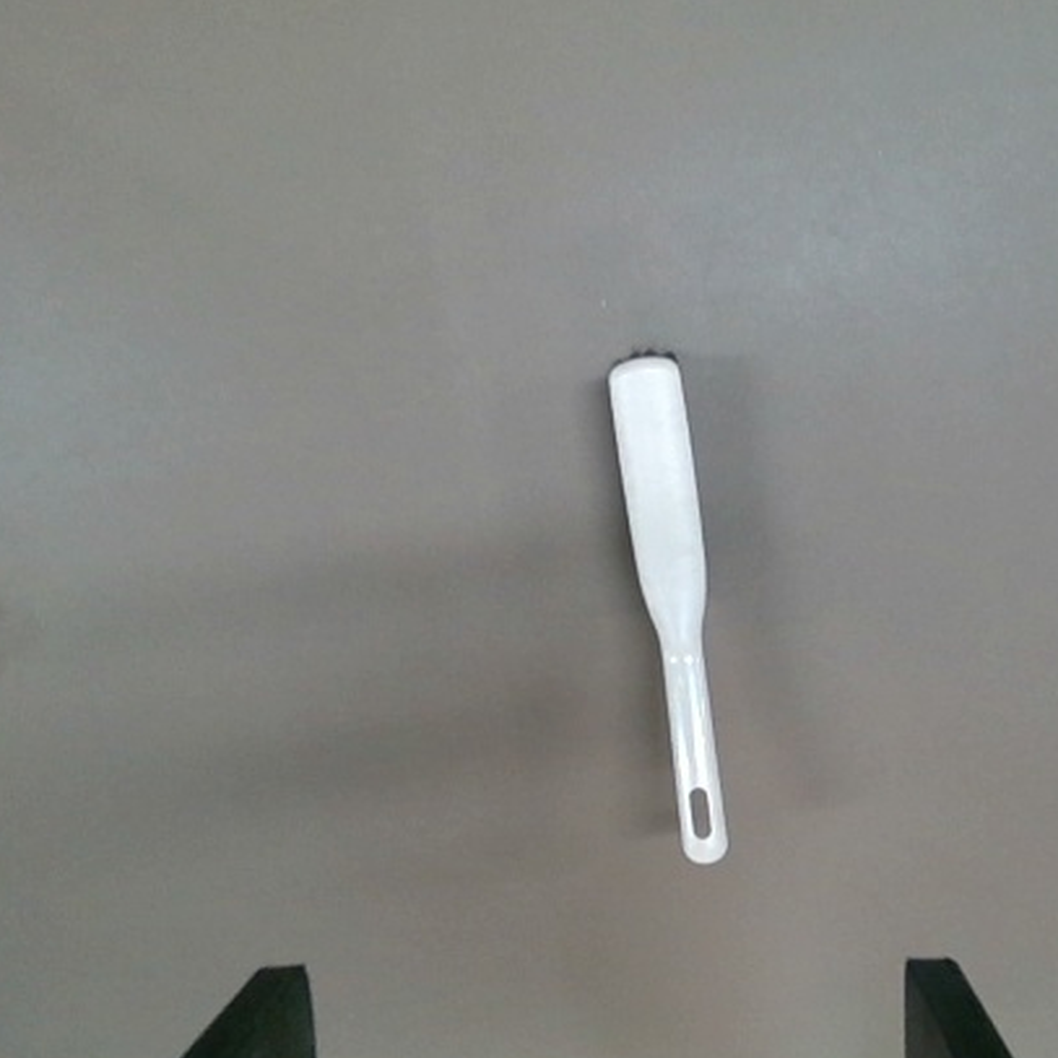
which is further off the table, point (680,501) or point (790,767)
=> Point (680,501).
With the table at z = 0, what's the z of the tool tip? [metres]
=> Around 0.453 m.
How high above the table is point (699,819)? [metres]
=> Around 0.022 m.
